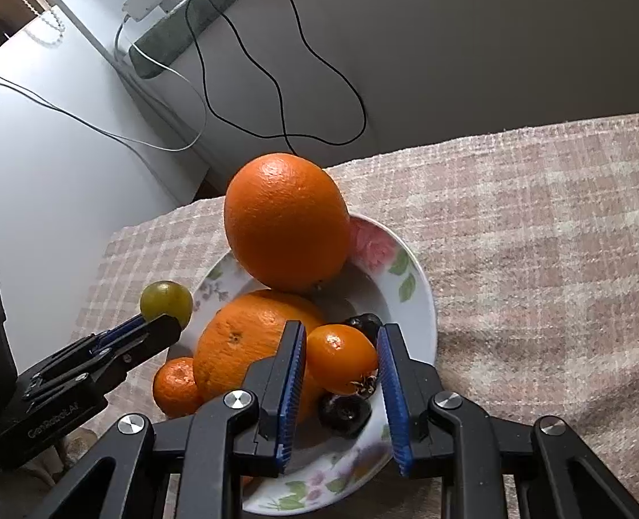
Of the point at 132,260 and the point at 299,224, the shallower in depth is the point at 299,224.
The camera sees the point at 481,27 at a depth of 365 millimetres.
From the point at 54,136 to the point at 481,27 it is 681 millimetres.
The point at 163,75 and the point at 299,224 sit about 568 millimetres from each other.
